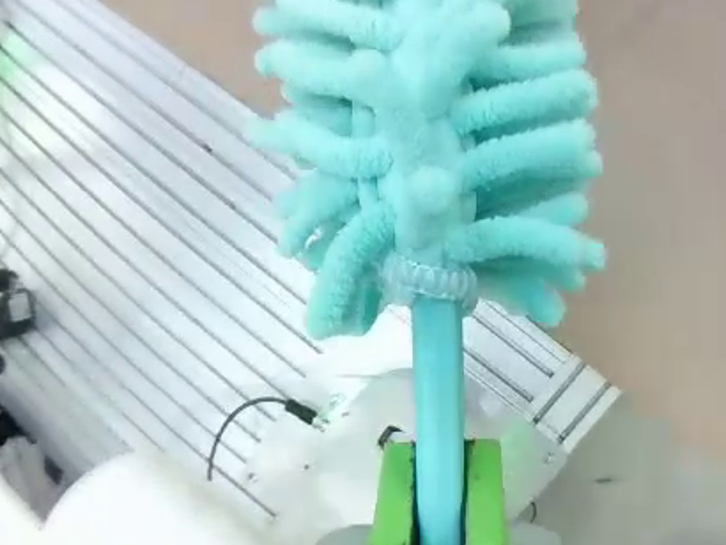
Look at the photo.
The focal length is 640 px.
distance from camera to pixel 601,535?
1.254 m
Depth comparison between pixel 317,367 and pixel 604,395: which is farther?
pixel 317,367
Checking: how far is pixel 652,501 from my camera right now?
1.219 m
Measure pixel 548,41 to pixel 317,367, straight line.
0.522 m
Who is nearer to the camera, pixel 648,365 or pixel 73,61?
pixel 648,365
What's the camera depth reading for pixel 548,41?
0.110 m
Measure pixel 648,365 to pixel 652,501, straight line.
1.023 m
